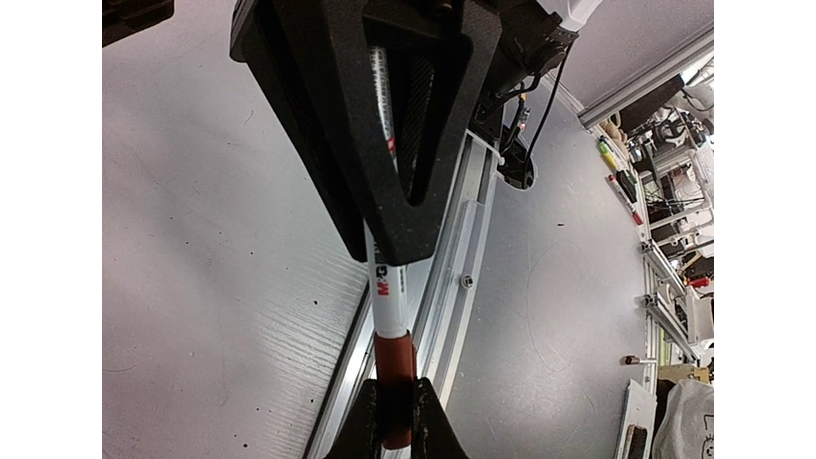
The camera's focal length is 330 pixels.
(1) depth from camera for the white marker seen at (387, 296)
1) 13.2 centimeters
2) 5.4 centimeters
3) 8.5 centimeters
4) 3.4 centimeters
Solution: 3
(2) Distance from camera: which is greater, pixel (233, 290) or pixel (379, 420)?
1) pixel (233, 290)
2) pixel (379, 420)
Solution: 1
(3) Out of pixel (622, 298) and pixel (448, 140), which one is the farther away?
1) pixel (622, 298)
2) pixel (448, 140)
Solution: 1
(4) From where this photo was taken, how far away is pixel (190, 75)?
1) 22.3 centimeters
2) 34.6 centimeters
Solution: 1
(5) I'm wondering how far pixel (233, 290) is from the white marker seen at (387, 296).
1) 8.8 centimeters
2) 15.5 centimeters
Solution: 2
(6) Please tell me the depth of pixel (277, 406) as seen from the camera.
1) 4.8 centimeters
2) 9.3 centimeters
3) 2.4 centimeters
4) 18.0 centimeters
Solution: 4
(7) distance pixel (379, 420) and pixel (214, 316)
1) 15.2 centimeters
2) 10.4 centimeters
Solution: 1
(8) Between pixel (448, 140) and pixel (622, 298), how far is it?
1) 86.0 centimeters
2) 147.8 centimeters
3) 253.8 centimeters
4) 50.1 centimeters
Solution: 4
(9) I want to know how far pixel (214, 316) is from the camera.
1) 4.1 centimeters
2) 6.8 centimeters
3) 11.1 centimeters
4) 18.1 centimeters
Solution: 4
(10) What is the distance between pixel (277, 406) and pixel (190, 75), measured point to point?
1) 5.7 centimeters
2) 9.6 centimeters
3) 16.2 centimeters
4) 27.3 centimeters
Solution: 4
